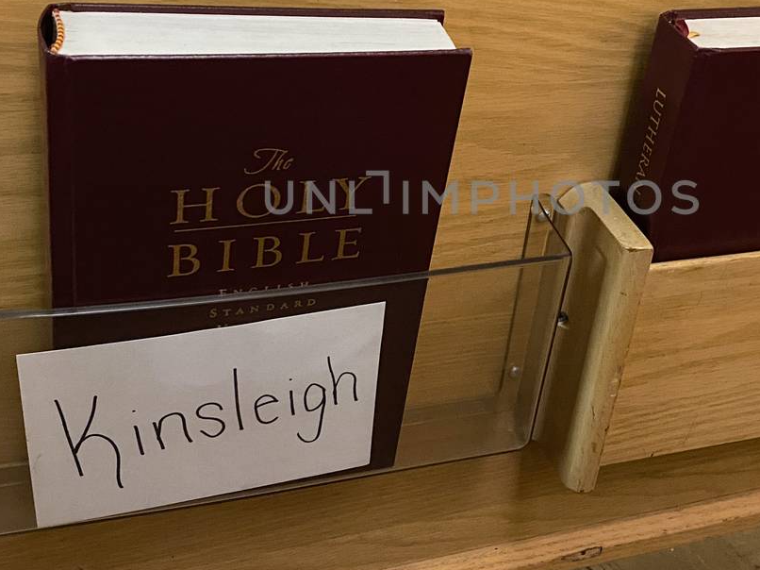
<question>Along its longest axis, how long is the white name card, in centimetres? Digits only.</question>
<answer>12.9</answer>
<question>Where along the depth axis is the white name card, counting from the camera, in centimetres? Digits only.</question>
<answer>48.9</answer>
